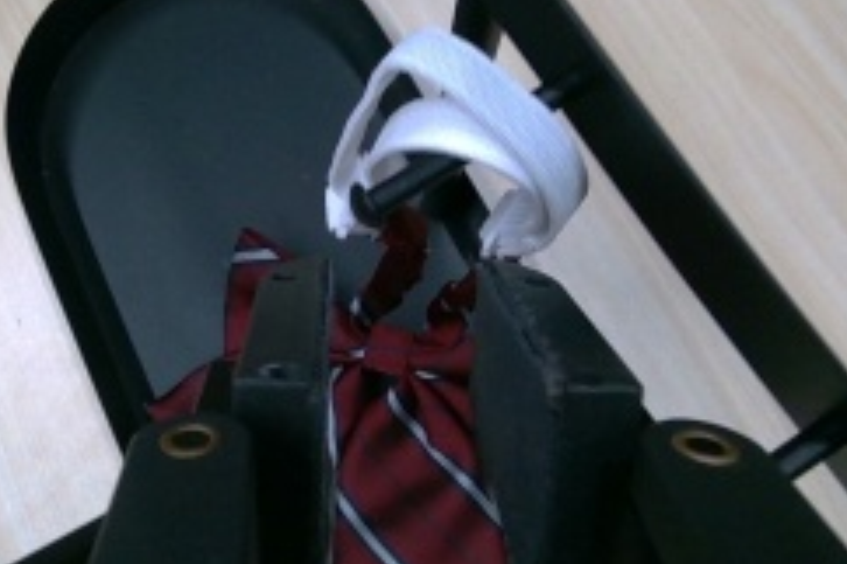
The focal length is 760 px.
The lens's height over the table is 299 mm.
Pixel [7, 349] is 0 mm above the table.
